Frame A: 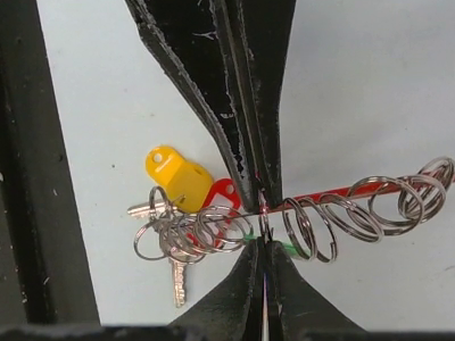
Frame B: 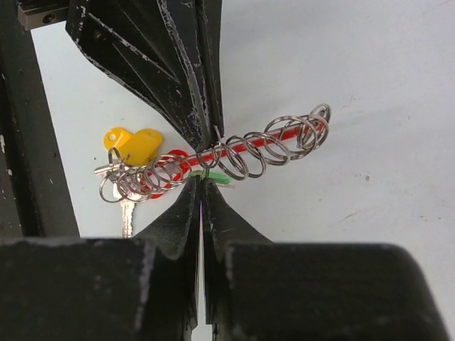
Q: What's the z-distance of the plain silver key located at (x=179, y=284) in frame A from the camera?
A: 279 mm
